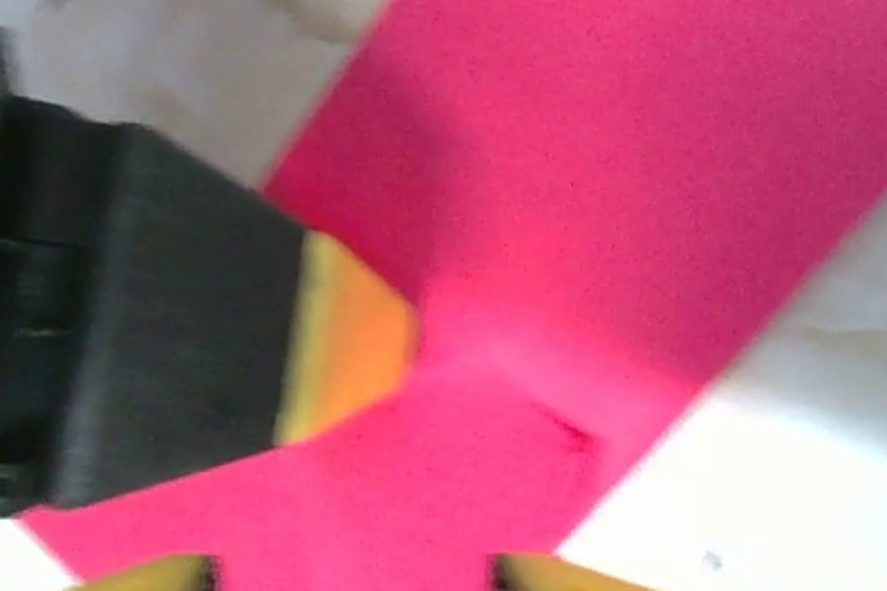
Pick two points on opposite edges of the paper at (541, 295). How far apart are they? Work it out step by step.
Real size: about 9.2 cm
Opposite edges: (326, 101), (675, 416)
Size in the image = sqrt((675 - 326)^2 + (416 - 101)^2) = 470 px
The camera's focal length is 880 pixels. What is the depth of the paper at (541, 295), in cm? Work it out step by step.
Depth = focal length * real size / size in the image = 880 * 9.2 / 470 = 17.2 cm
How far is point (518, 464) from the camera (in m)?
0.168
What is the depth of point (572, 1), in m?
0.165
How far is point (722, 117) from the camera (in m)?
0.154
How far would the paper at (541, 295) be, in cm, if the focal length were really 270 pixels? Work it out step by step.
Depth = focal length * real size / size in the image = 270 * 9.2 / 470 = 5.3 cm
